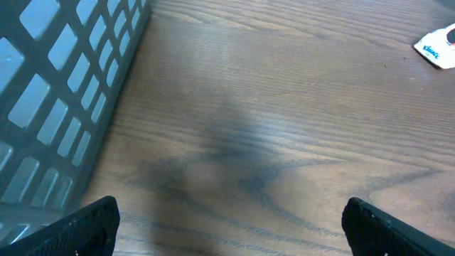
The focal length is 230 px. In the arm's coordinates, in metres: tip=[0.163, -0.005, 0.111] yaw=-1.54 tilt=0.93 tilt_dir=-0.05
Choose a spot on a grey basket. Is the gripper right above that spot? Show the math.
Grey basket: at (49, 107)
Going straight down, the gripper lands at: (213, 229)
Gap right in the picture ≈ -0.104 m
Gap up in the picture ≈ 0.059 m
Picture right, in the arm's axes = (cos(yaw), sin(yaw)) = (cos(-1.54), sin(-1.54)) = (0.031, -1.000)
Picture up, in the arm's axes = (-sin(yaw), cos(yaw)) = (1.000, 0.031)
Move = gap right × picture right + gap up × picture up = -0.104 × (0.031, -1.000) + 0.059 × (1.000, 0.031) = (0.056, 0.106) m
Goal = tip + move = (0.163, -0.005) + (0.056, 0.106) = (0.219, 0.101) m
Distance to move = √(0.056² + 0.106²) = 0.120 m
Lined up (within 0.02 m)? 0.120 ≥ 0.02, so no
